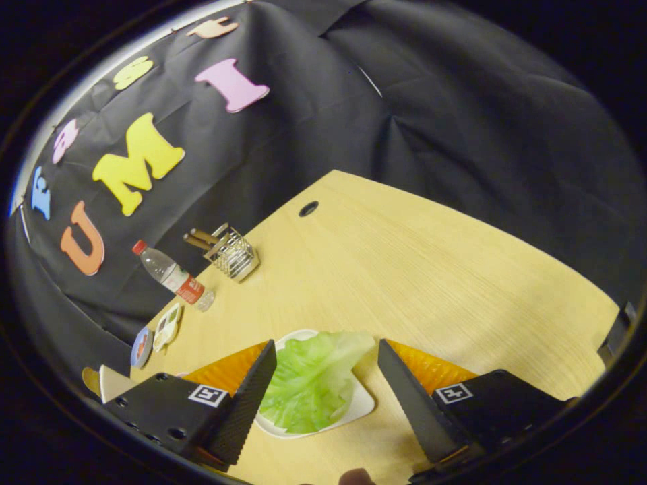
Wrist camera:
* **the white tray at (361, 404) z-depth:** 5.1 in
* **depth at the point at (403, 103):** 22.2 in
* **deeper object, the point at (280, 267) vs the desk at (422, 269):** the point at (280, 267)
* **measured distance the point at (362, 397) to the white tray at (361, 404):** 0.3 in
